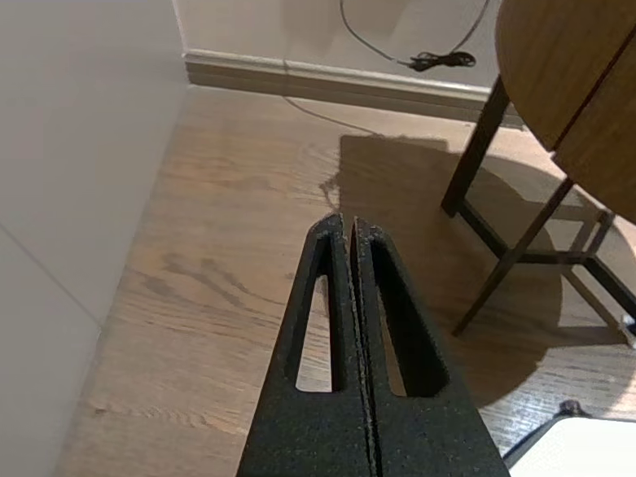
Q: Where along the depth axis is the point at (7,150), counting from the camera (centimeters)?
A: About 54.5 cm.
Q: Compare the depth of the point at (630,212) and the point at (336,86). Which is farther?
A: The point at (336,86).
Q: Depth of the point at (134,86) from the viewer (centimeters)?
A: About 82.7 cm.
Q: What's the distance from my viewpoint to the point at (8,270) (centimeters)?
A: About 57.3 cm.
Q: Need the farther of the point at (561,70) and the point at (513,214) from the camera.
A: The point at (513,214).
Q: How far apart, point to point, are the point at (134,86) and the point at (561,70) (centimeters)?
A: About 64.2 cm.
